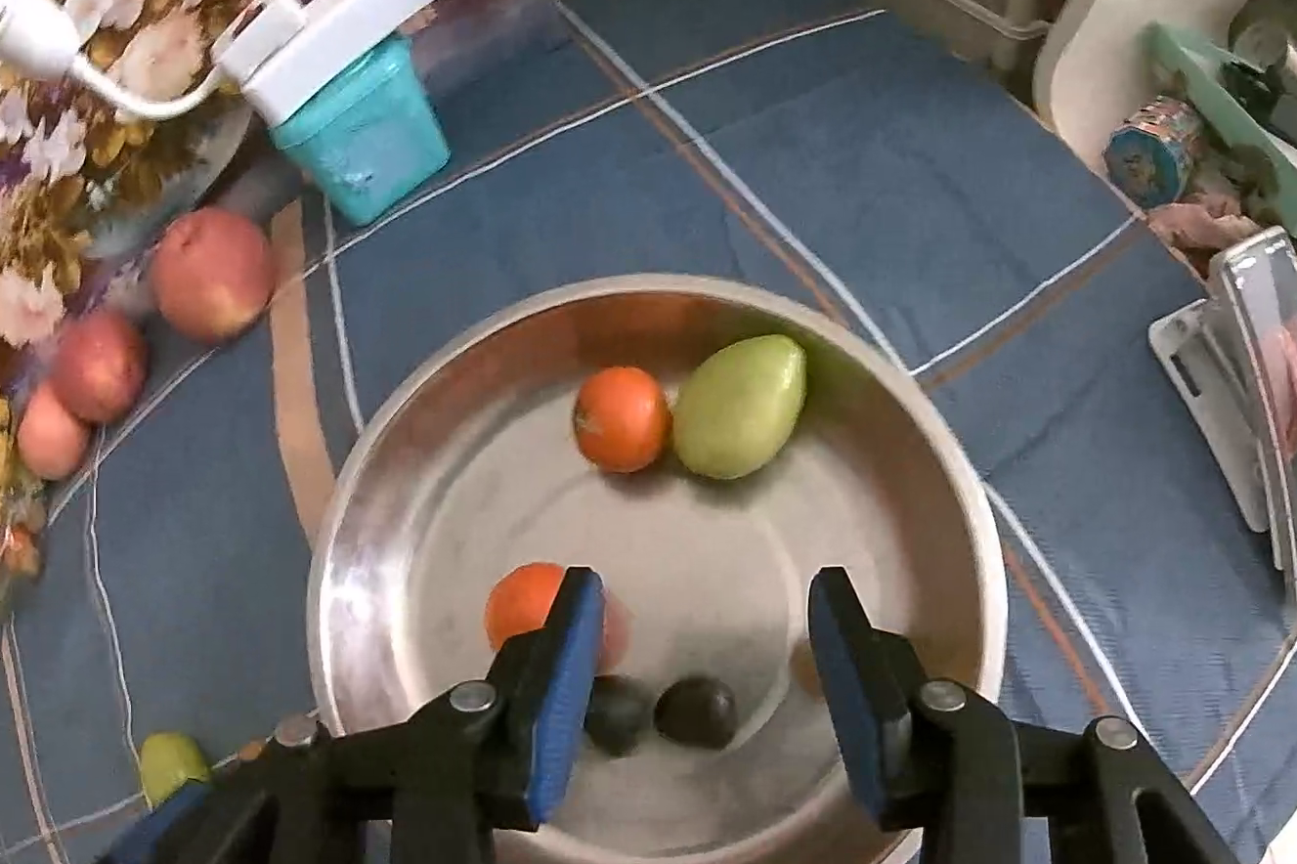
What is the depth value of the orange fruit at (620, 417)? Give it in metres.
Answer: about 0.194 metres
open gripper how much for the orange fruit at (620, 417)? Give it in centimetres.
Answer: about 3.3 centimetres
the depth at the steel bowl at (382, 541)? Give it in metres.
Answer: about 0.202 metres
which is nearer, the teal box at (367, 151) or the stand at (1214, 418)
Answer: the stand
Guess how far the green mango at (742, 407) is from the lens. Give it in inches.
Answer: about 7.5 inches
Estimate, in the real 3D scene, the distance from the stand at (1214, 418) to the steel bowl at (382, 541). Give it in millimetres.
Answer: about 356 millimetres
